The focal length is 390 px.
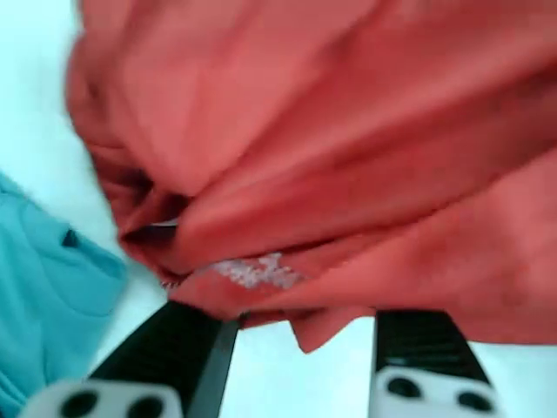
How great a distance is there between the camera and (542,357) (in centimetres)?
13.9

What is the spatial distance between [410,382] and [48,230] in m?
0.123

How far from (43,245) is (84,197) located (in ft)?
0.086

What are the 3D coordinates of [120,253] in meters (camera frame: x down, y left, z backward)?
(0.020, 0.059, -0.156)

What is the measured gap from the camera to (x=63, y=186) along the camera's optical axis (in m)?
0.157

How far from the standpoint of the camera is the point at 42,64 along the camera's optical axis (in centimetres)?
15.1

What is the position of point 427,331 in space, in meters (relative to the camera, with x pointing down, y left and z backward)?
(0.030, -0.037, -0.093)

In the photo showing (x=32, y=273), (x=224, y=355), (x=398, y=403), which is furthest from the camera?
(x=32, y=273)

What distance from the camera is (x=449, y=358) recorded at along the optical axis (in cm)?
8.4

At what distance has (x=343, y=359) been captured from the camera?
15.0 centimetres

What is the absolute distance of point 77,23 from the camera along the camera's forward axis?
14.5cm

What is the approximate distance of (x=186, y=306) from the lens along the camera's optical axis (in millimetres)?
104

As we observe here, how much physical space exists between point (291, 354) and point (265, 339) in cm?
1.1

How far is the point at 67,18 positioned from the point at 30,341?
118mm

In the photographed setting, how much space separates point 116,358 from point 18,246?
0.079m

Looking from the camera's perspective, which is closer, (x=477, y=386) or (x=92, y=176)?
(x=477, y=386)

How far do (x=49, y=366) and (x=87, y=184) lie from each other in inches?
2.70

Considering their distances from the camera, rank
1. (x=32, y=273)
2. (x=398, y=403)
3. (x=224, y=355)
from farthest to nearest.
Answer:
(x=32, y=273) > (x=224, y=355) > (x=398, y=403)

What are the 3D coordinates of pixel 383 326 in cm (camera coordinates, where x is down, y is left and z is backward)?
(2.9, -2.7, -9.4)

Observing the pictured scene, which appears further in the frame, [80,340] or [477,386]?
[80,340]

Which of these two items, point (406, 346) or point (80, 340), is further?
point (80, 340)

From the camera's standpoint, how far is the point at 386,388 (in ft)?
0.242

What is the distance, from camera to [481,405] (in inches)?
2.80
